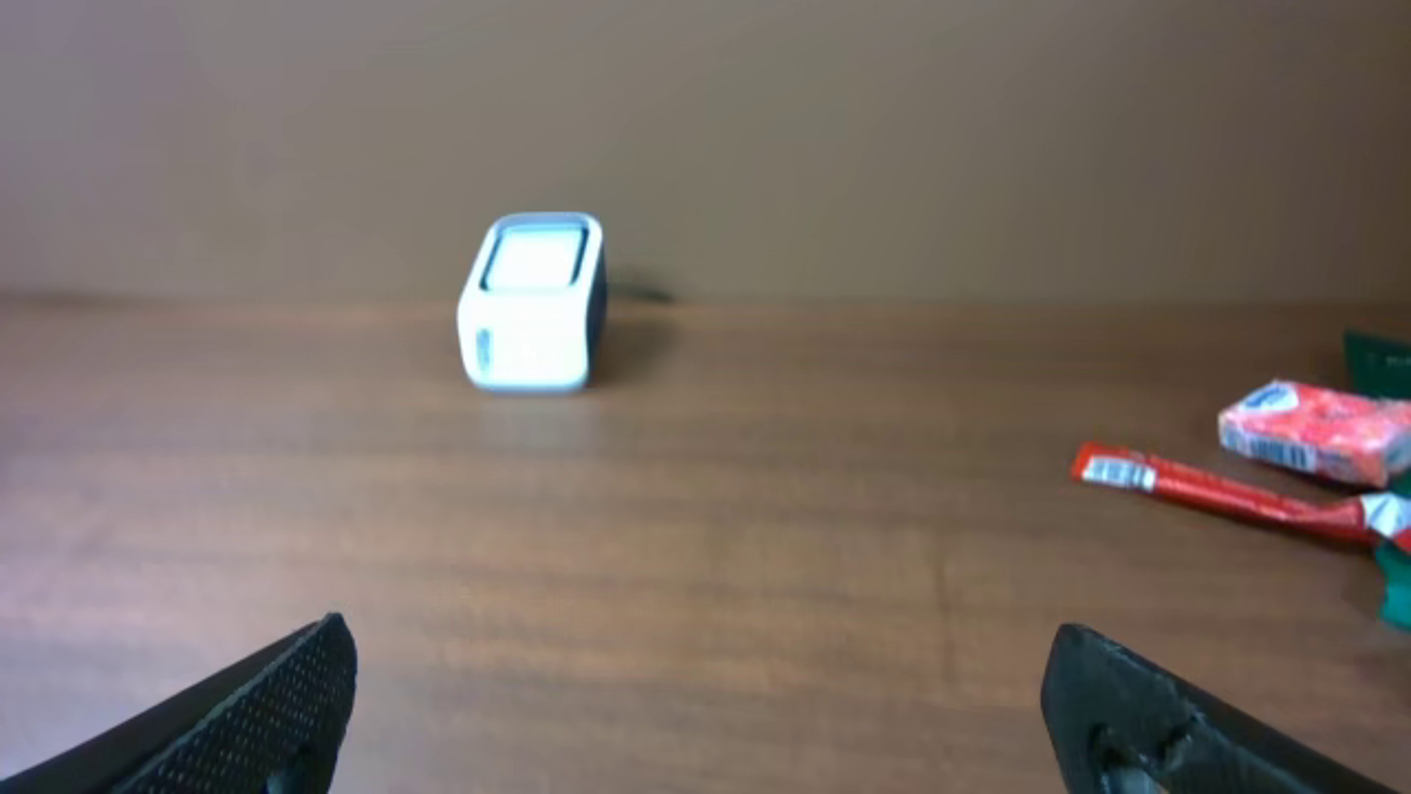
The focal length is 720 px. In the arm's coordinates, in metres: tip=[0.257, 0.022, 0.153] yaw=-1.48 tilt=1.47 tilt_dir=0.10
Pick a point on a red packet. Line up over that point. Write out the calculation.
Red packet: at (1363, 519)
Going straight down, the gripper lands: below the picture
Gap right in the picture: about 0.295 m
Gap up in the picture: about 0.188 m
Picture right, in the arm's axes = (cos(yaw), sin(yaw)) = (cos(-1.48), sin(-1.48)) = (0.091, -0.996)
Picture up, in the arm's axes = (-sin(yaw), cos(yaw)) = (0.996, 0.091)
Move = gap right * picture right + gap up * picture up = 0.295 * (0.091, -0.996) + 0.188 * (0.996, 0.091) = (0.214, -0.277) m
Target = tip + move = (0.257, 0.022) + (0.214, -0.277) = (0.471, -0.255) m
Distance to move = sqrt(0.214^2 + (-0.277)^2) = 0.350 m
Lined up to begin with (within 0.02 m)? 0.350 >= 0.02, so no
